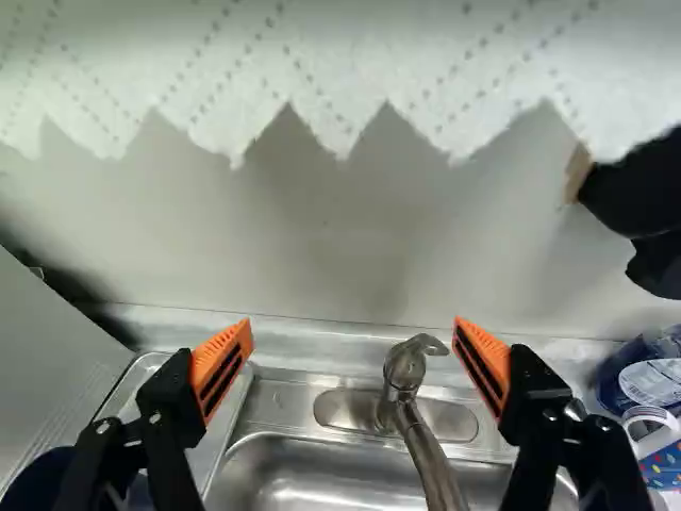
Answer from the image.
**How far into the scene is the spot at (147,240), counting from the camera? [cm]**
34.7 cm.

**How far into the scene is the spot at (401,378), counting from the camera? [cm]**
28.7 cm.

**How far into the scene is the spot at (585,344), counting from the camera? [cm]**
39.3 cm.

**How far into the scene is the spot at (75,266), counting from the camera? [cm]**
41.3 cm.

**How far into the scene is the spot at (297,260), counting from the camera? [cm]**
34.2 cm.

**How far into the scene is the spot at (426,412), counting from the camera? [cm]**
41.0 cm.

